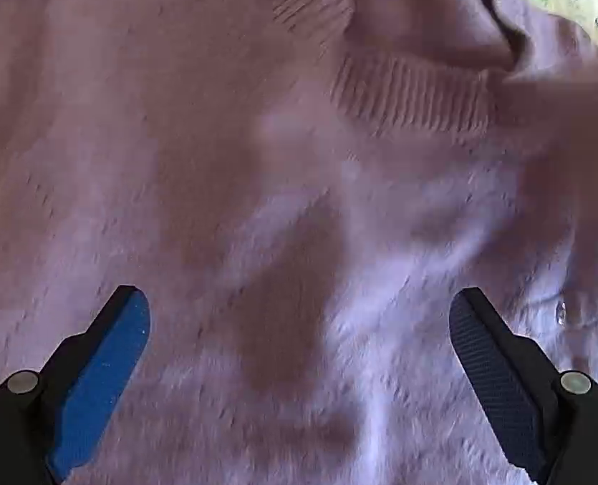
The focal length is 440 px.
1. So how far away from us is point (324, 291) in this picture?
About 6.1in
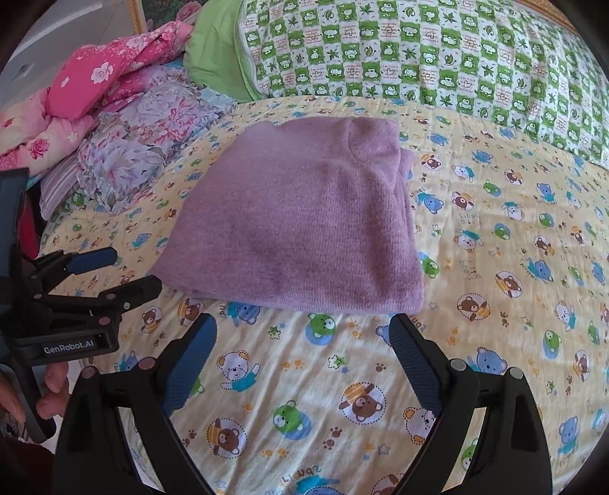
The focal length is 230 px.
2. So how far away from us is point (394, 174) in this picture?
About 7.7in
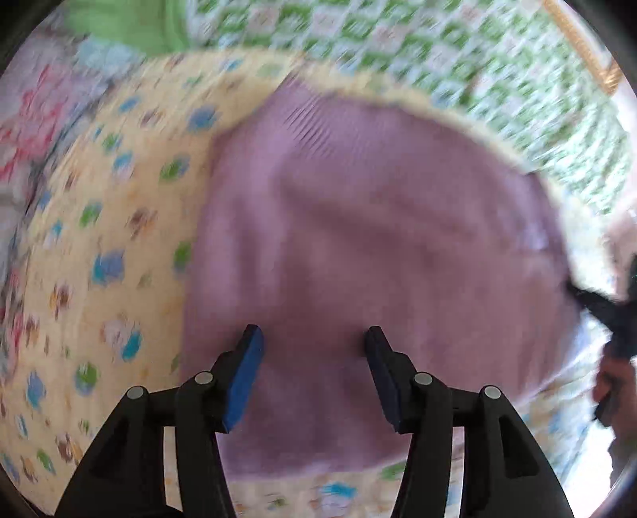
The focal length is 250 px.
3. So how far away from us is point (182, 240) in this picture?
About 5.9in
